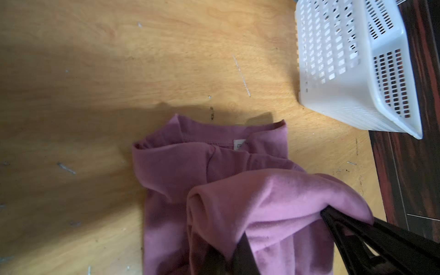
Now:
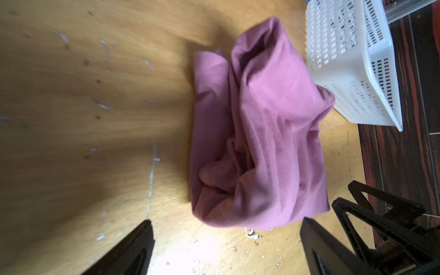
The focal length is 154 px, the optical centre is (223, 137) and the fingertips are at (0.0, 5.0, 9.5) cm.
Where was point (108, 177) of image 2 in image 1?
out of view
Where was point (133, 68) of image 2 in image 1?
[42, 185]
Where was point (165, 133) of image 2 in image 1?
[104, 252]
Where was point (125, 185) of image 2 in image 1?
out of view
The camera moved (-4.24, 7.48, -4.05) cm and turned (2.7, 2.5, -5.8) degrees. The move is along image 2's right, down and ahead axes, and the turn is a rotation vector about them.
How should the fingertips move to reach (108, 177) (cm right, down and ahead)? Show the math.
Same point in image 1: out of view, so can't triangulate
Depth: about 11.3 cm
Right of the camera: about -8.5 cm
Down from the camera: about 2.7 cm
From the fingertips = (right, down, depth) - fingertips = (-8.5, 2.7, 11.3) - (0.0, 5.0, 9.5) = (-8.5, -2.3, 1.8) cm
Would the fingertips close on that exact spot? no
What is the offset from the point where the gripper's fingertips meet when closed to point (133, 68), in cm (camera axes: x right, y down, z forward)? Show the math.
Same point in image 1: (42, 185)
Lens distortion: small
With the camera's turn undone = (42, 185) rotated by (-2.7, -2.5, 5.8) degrees = (18, 176)
Shift in x = 18 - 133 = -115 px
Pixels from centre = 18 - 223 = -205 px
Depth = (focal length * move right - pixels from centre * move ahead) / shift = (154 * (-4.24) - (-205) * (-4.05)) / (-115) = (-652.96 - 830.25) / (-115) = -1483.21 / (-115) = 12.9 cm
Right of the camera: about -7.6 cm
Down from the camera: about -5.5 cm
From the fingertips = (right, down, depth) - fingertips = (-7.6, -5.5, 12.9) - (0.0, 5.0, 9.5) = (-7.6, -10.5, 3.4) cm
Would the fingertips close on that exact spot? no
